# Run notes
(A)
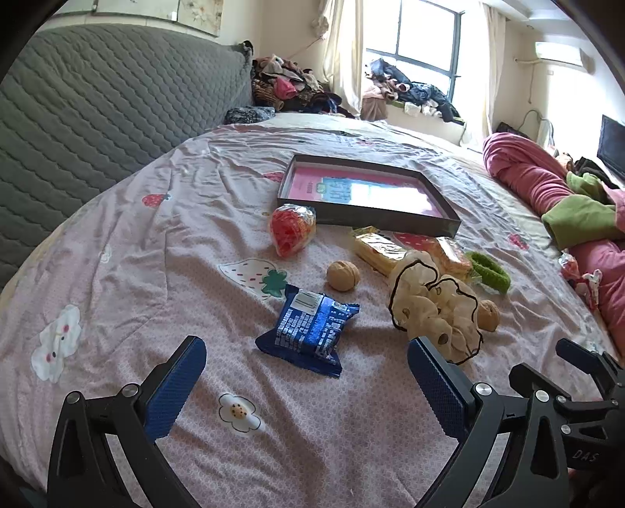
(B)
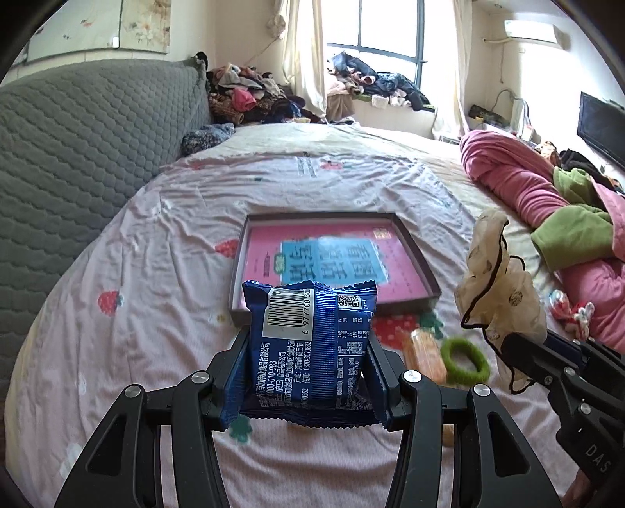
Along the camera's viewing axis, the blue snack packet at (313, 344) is 3.9 inches out.
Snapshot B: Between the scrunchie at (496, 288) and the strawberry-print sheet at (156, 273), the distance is 17.9 inches.
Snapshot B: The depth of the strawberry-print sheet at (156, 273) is 14.5 inches.
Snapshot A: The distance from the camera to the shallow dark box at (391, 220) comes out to 13.6 inches.
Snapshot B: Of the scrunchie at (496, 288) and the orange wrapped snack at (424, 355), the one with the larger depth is the orange wrapped snack.
